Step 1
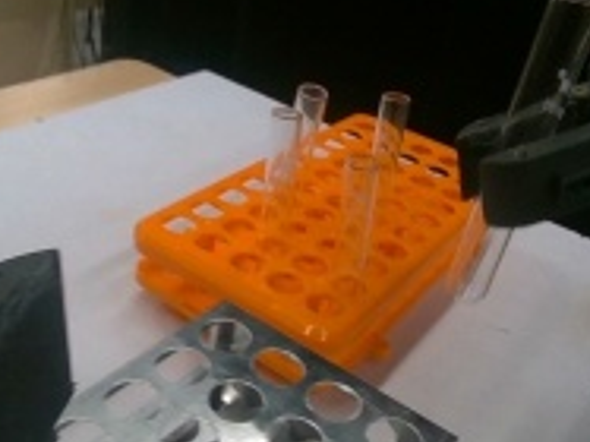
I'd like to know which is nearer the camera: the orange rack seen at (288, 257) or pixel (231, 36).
The orange rack seen at (288, 257)

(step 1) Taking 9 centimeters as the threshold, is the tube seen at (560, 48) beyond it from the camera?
Yes

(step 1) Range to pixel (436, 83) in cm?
Around 118.3 centimeters

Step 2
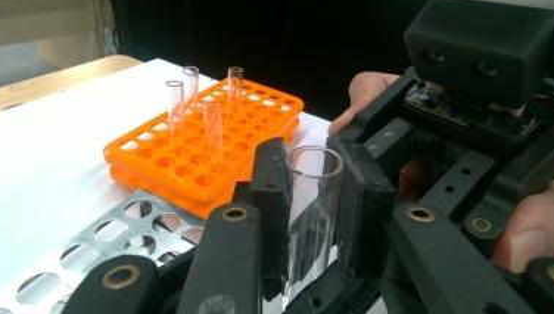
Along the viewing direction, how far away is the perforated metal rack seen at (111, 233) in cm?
Around 20.0 centimeters

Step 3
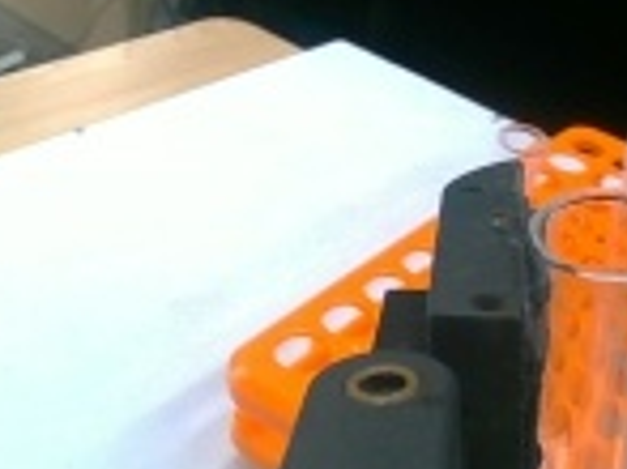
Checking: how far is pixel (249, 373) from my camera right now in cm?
Around 28.6 centimeters

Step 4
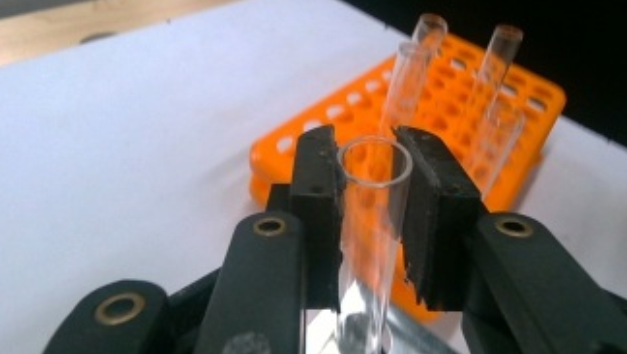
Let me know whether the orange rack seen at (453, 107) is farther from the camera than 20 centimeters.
Yes

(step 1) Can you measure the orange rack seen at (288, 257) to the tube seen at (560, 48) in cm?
Around 17.7 centimeters

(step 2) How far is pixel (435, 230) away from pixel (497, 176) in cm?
Around 5.5 centimeters

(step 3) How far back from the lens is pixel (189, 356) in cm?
Around 36.0 centimeters

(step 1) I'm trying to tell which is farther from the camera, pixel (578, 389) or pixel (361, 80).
Pixel (361, 80)

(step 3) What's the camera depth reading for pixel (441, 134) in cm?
Around 51.7 centimeters

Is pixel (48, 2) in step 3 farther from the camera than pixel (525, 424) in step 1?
Yes

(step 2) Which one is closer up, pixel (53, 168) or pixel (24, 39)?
Pixel (53, 168)

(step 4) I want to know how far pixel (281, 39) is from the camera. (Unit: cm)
Around 39.9 centimeters

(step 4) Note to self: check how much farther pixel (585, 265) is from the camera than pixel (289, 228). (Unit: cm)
Around 19.4 centimeters

